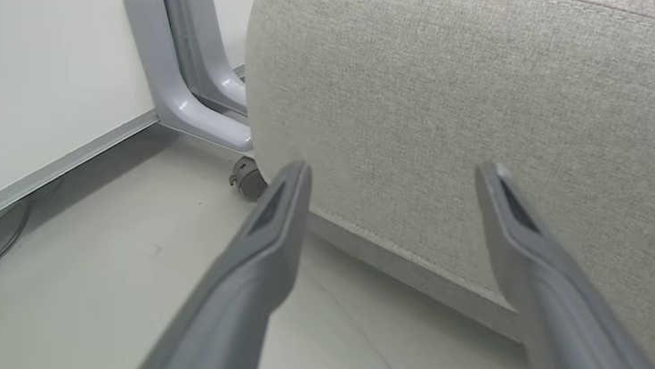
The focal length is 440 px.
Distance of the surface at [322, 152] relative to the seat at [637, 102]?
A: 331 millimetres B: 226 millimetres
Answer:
B
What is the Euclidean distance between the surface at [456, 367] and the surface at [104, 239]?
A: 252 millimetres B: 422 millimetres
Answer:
B
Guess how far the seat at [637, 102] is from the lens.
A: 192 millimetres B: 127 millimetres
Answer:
A
